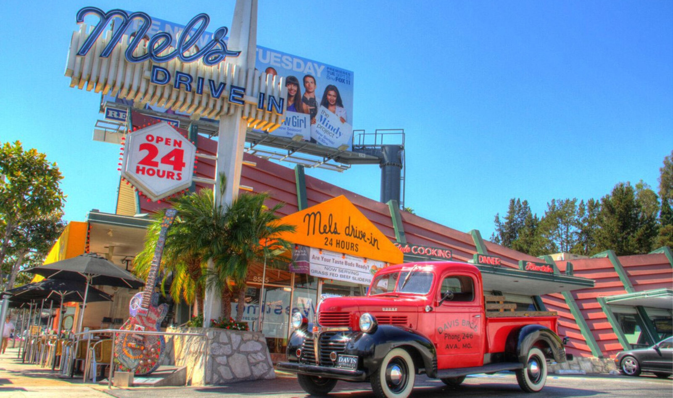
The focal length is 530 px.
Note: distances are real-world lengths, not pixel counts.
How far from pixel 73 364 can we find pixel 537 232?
54422mm

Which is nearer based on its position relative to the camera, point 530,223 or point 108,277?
point 108,277

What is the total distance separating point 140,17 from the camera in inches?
508

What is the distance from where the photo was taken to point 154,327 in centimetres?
985

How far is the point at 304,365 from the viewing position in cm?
719

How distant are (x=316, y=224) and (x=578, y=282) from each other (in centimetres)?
1232

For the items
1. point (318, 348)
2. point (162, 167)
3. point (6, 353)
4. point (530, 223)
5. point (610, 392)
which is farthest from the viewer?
point (530, 223)

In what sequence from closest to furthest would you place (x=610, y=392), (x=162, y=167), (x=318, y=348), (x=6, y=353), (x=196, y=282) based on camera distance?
(x=318, y=348), (x=610, y=392), (x=196, y=282), (x=162, y=167), (x=6, y=353)

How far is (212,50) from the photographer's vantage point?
42.9 ft

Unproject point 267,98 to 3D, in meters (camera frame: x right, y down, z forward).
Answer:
(-1.77, -2.59, 13.57)

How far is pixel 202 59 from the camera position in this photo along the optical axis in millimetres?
12984

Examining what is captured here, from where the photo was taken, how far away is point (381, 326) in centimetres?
711

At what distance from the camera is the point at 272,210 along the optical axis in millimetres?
11539

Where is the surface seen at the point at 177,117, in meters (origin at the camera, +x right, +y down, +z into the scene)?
(-7.87, -4.04, 25.97)

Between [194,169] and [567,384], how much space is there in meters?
10.3

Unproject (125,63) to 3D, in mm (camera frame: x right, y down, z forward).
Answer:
(-4941, -3158, 12281)

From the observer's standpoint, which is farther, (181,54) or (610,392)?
(181,54)

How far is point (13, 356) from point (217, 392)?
15.6 meters

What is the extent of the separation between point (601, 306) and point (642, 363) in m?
6.83

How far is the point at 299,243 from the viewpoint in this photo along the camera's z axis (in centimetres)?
1220

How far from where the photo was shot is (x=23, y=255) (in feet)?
108

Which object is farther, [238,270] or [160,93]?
[160,93]

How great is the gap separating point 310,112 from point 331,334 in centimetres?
2416
